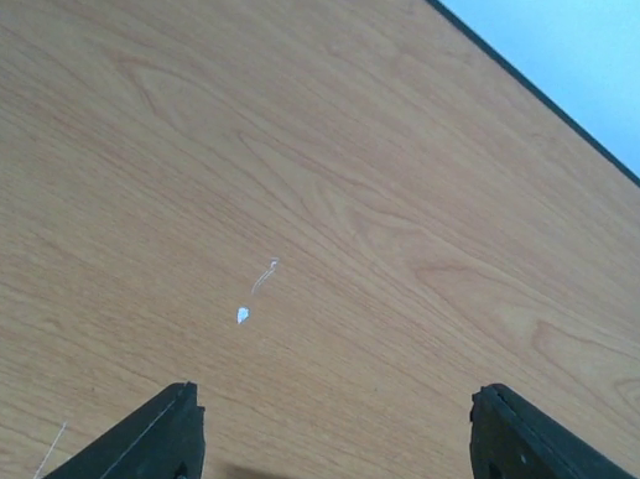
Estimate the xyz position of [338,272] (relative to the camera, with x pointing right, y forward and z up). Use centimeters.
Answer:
(1.1, 27.8, -1.9)

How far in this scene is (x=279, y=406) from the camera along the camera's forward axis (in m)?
0.242

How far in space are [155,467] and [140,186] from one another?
7.32 inches

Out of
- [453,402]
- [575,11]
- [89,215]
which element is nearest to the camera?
[89,215]

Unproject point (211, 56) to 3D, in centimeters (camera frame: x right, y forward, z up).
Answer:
(-6.2, 27.8, 10.5)

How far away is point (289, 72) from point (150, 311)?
6.52 inches

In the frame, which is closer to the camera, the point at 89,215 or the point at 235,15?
the point at 89,215

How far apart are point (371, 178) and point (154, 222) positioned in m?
0.136

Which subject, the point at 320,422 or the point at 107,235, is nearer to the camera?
the point at 107,235

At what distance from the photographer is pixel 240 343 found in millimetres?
242

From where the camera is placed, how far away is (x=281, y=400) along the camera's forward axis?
244mm

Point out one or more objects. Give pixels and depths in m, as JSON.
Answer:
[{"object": "small white scuff", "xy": [243, 313], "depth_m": 0.246}, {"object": "table", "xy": [312, 126], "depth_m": 0.296}]

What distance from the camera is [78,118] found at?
0.771 ft

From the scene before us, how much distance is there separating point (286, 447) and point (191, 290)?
90 millimetres

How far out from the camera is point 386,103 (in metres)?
0.330

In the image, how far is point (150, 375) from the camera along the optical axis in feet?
0.719

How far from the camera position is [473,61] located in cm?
38.4

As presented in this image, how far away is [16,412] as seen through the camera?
19.4cm
